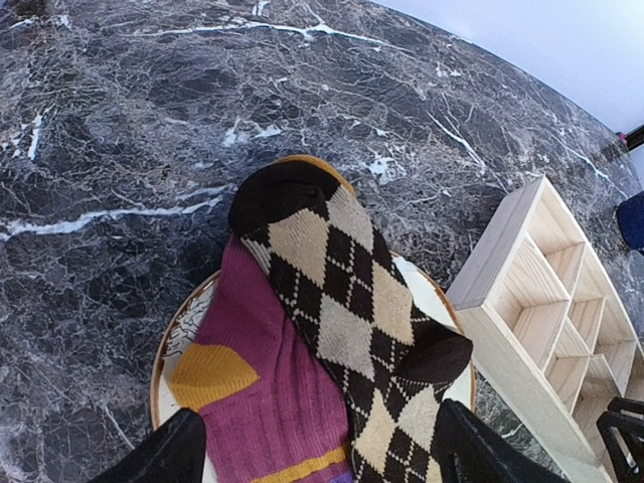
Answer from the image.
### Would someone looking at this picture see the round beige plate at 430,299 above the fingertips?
Yes.

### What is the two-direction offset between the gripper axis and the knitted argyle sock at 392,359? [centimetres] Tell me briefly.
Shift 4.5 cm right and 5.8 cm down.

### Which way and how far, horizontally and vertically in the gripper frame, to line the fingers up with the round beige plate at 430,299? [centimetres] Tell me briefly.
Go 7.3 cm right and 3.6 cm down.

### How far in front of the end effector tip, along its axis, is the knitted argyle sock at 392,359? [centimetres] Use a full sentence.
To be level with the knitted argyle sock at 392,359, the gripper must still advance 8.7 cm.

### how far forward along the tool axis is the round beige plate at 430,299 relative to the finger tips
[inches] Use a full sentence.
The remaining forward travel before the fingers are even with the round beige plate at 430,299 is 4.7 in.

